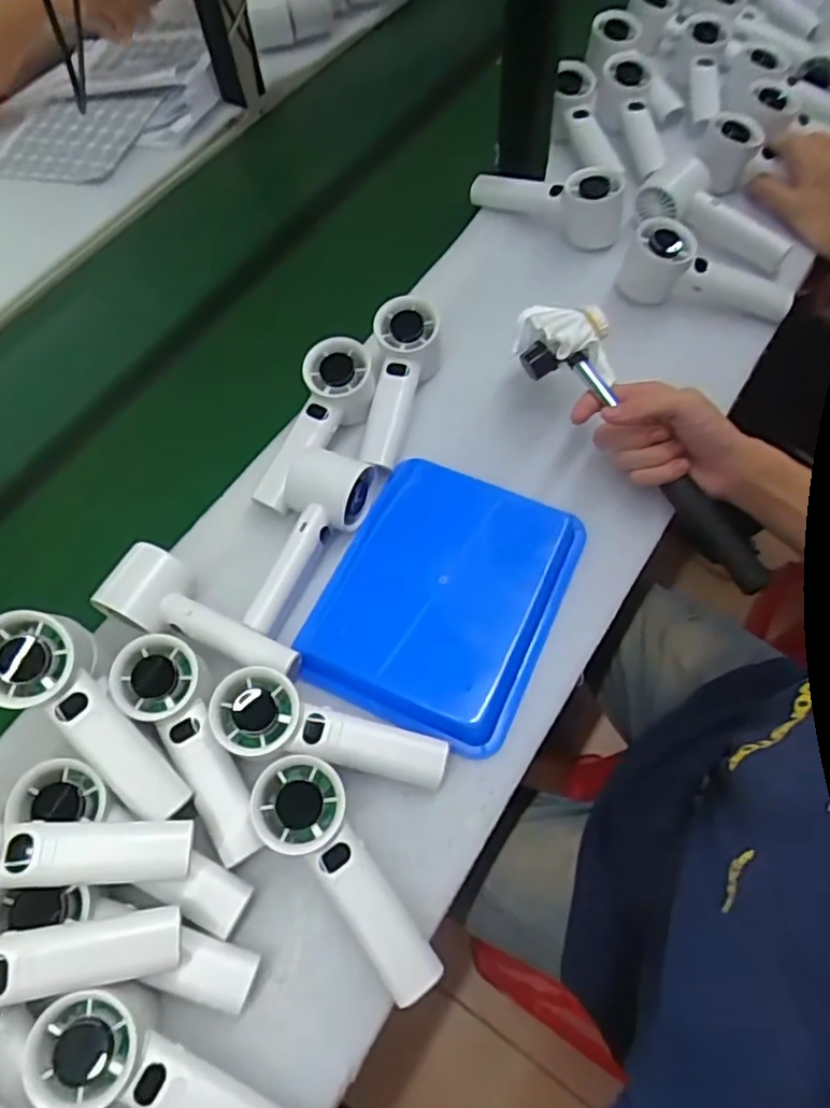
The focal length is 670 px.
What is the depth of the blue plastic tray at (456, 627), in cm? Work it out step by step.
Endpoints: (486, 482), (386, 722)
Real span ≈ 20.4 cm
Apparent span = √((486 − 386)² + (722 − 482)²) = 260 px
Distance from the camera = focal length × real span ÷ apparent span = 670 × 20.4 ÷ 260 = 52.6 cm
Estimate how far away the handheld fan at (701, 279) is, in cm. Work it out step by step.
Endpoints: (618, 271), (793, 294)
Real span ≈ 17.3 cm
Apparent span = √((793 − 618)² + (294 − 271)²) = 177 px
Distance from the camera = focal length × real span ÷ apparent span = 670 × 17.3 ÷ 177 = 65.5 cm
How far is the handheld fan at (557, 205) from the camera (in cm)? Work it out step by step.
Endpoints: (470, 200), (623, 200)
Real span ≈ 16.0 cm
Apparent span = 623 − 470 = 153 px
Distance from the camera = focal length × real span ÷ apparent span = 670 × 16.0 ÷ 153 = 70.1 cm
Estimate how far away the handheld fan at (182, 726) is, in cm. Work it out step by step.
Endpoints: (125, 647), (260, 849)
Real span ≈ 16.2 cm
Apparent span = √((260 − 125)² + (849 − 647)²) = 243 px
Distance from the camera = focal length × real span ÷ apparent span = 670 × 16.2 ÷ 243 = 44.7 cm
